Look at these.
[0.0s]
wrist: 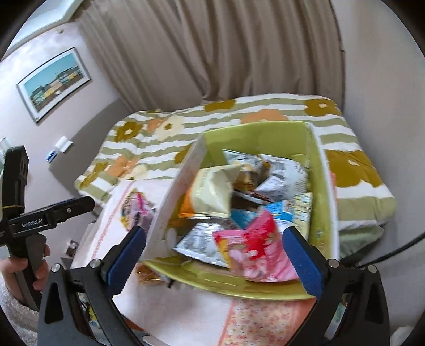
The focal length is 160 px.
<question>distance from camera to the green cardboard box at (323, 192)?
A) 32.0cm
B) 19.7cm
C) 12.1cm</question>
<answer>B) 19.7cm</answer>
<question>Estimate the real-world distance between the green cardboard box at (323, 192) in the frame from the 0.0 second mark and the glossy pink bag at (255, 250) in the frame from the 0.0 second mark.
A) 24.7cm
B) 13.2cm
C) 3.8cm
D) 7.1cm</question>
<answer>B) 13.2cm</answer>
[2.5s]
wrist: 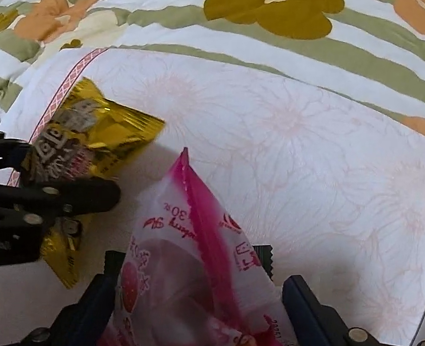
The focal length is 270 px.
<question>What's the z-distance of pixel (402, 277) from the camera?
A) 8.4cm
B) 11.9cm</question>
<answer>B) 11.9cm</answer>
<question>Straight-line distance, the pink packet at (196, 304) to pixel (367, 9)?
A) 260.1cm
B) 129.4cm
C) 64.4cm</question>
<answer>C) 64.4cm</answer>
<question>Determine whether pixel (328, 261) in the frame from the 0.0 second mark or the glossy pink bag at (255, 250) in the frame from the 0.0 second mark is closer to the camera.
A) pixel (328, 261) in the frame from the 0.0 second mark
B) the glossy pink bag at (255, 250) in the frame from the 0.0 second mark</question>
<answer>A) pixel (328, 261) in the frame from the 0.0 second mark</answer>
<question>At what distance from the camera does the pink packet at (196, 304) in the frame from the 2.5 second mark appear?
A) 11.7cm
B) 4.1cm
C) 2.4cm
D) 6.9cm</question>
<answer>D) 6.9cm</answer>
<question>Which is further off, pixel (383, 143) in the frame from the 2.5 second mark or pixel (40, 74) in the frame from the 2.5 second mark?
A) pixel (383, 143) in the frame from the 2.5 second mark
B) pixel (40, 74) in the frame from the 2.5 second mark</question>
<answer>B) pixel (40, 74) in the frame from the 2.5 second mark</answer>
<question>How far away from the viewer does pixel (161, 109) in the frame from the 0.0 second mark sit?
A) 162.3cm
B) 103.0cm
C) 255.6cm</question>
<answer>A) 162.3cm</answer>
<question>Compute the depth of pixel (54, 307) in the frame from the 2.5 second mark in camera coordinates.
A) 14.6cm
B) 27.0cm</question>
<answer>A) 14.6cm</answer>
